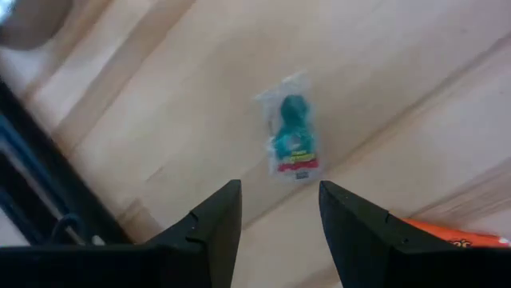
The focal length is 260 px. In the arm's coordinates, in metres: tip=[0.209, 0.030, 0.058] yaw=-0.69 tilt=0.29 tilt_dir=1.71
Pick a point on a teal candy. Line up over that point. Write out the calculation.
Teal candy: at (291, 137)
Spot straight below the gripper: (294, 160)
Offset right in the image ~ -0.001 m
Offset up in the image ~ 0.016 m
Image right, in the arm's axes = (cos(yaw), sin(yaw)) = (cos(-0.69), sin(-0.69)) = (0.771, -0.637)
Image up, in the arm's axes = (-sin(yaw), cos(yaw)) = (0.637, 0.771)
Move = offset right * image right + offset up * image up = -0.001 * (0.771, -0.637) + 0.016 * (0.637, 0.771) = (0.009, 0.013) m
Goal = tip + move = (0.209, 0.030) + (0.009, 0.013) = (0.218, 0.043) m
Distance to move = sqrt(0.009**2 + 0.013**2) = 0.016 m
Already lined up (within 0.02 m)? 0.016 < 0.02, so yes
